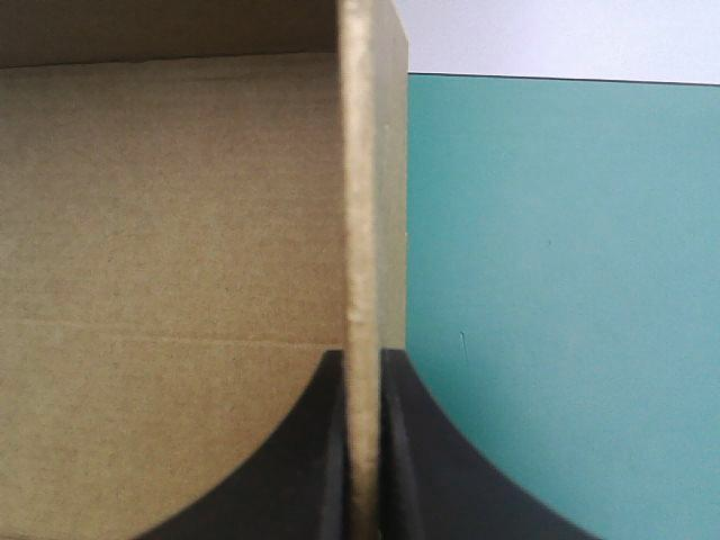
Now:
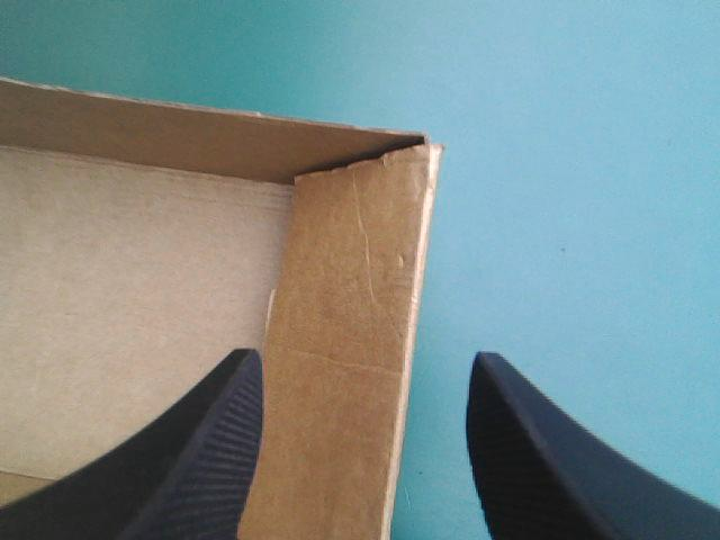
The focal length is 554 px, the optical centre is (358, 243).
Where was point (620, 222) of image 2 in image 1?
[505, 311]
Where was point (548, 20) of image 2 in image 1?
[448, 162]
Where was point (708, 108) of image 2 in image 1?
[576, 217]
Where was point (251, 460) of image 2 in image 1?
on the gripper
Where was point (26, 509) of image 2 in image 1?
on the gripper
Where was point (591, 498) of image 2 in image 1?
on the gripper
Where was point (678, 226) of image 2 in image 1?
[555, 313]
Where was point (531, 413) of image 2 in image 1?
on the gripper
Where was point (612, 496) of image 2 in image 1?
on the gripper
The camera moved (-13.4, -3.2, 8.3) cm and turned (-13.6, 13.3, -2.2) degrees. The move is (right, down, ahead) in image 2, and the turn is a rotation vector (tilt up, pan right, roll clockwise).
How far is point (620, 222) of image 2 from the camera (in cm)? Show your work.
Same point in image 1: (505, 311)
Lens distortion: small
With the camera's turn undone = (505, 311) rotated by (13.6, -13.3, 2.2) degrees = (372, 181)
Parallax in x = 372 - 620 = -248 px
Pixels from centre = 372 - 358 = 14 px
Depth = (focal length × move right - pixels from centre × move ahead) / parallax = (554 × (-13.4) - 14 × 8.3) / (-248) = (-7423.6 - 116.2) / (-248) = -7539.8 / (-248) = 30.4 cm
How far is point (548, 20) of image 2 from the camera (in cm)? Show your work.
Same point in image 1: (448, 162)
Lens distortion: small
With the camera's turn undone = (448, 162) rotated by (13.6, -13.3, 2.2) degrees = (325, 23)
Parallax in x = 325 - 548 = -223 px
Pixels from centre = 325 - 358 = -33 px
Depth = (focal length × move right - pixels from centre × move ahead) / parallax = (554 × (-13.4) - (-33) × 8.3) / (-223) = (-7423.6 - (-273.9)) / (-223) = -7149.7 / (-223) = 32.1 cm
